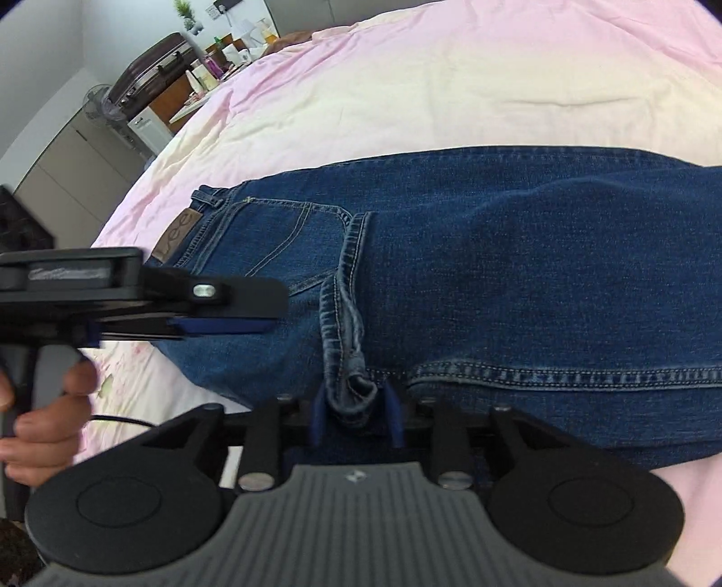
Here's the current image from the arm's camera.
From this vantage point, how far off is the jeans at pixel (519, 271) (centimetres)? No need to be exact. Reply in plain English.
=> The estimated depth of the jeans at pixel (519, 271) from the camera is 14 centimetres.
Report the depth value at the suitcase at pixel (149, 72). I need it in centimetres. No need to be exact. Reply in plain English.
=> The suitcase at pixel (149, 72) has a depth from the camera of 114 centimetres.
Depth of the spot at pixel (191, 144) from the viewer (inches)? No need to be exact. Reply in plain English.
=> The depth of the spot at pixel (191, 144) is 23 inches.
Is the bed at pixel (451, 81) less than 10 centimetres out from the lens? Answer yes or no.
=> no
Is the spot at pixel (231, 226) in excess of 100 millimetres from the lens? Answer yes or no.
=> yes
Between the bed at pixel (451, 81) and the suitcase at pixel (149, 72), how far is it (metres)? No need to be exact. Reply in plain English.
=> Taking depth into account, the suitcase at pixel (149, 72) and the bed at pixel (451, 81) are 1.68 metres apart.
